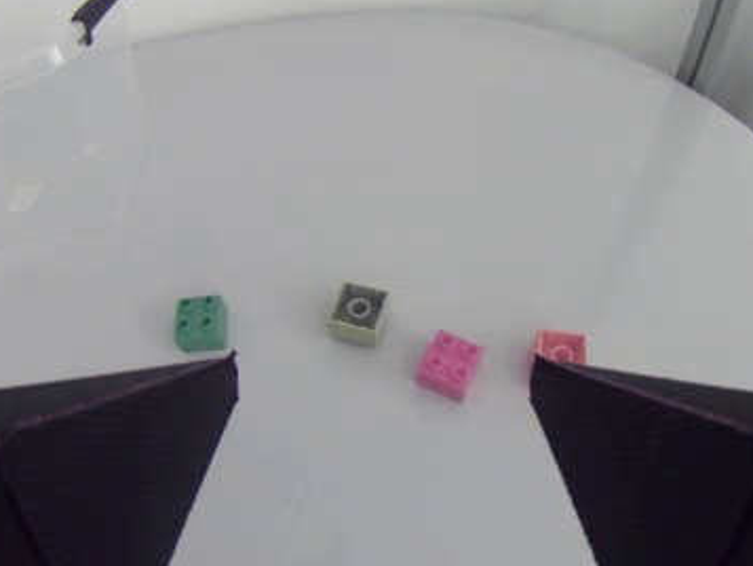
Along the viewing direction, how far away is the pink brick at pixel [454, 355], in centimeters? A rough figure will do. 28 cm
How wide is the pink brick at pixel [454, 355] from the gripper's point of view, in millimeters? 32 mm
